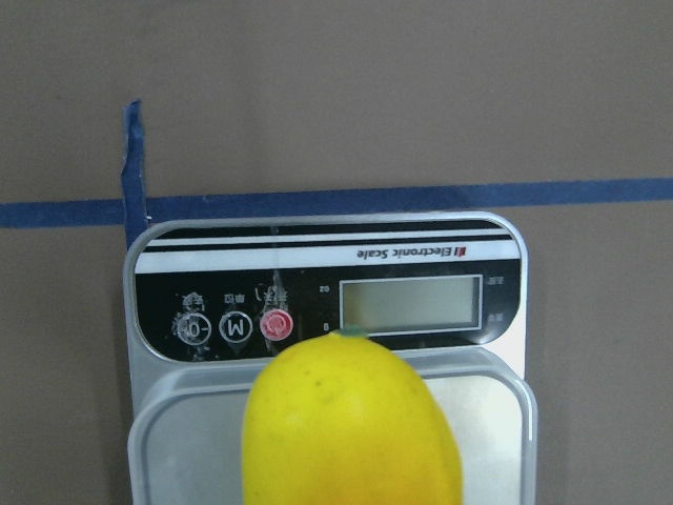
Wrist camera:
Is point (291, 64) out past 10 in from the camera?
No.
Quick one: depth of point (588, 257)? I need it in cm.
Approx. 20.5 cm.
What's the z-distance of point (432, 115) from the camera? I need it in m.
Approx. 0.193 m.
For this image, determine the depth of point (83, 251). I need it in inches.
Approx. 7.3 in.
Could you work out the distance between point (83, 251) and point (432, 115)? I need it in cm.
Approx. 14.5 cm.
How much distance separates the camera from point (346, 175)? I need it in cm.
Approx. 19.2 cm.
